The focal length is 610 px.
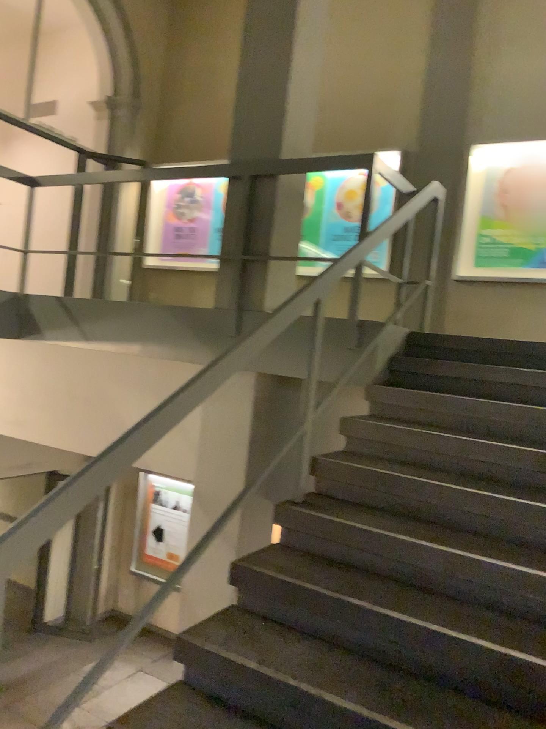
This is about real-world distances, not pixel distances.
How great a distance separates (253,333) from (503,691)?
1.32m

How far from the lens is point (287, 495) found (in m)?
3.77

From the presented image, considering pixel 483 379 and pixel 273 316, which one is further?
pixel 483 379

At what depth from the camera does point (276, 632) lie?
2.02m

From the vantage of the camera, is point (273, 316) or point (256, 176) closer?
point (273, 316)

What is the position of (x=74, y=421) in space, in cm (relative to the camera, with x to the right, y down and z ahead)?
(-156, 51, 478)

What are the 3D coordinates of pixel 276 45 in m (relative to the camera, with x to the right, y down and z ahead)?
(0.02, -1.84, 3.61)

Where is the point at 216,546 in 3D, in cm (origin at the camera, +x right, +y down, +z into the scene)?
(-33, 113, 360)

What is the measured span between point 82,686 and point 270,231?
8.87ft

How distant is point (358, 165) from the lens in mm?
3465

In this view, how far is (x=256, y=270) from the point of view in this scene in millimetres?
3740

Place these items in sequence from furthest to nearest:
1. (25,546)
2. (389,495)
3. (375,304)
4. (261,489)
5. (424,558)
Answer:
(261,489)
(375,304)
(389,495)
(424,558)
(25,546)

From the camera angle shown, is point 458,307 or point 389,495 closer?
point 389,495

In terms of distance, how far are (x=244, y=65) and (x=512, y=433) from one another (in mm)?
2633

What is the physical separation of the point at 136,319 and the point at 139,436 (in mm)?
2629

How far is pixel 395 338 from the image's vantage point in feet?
11.6

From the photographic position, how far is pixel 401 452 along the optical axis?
2740 mm

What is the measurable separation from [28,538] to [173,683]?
81cm

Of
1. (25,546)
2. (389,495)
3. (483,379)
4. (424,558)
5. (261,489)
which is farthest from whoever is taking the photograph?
(261,489)

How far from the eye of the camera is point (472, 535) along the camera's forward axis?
2242 millimetres

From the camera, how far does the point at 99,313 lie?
4344 mm

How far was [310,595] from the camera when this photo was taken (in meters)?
2.03

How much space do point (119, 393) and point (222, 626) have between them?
2.77m
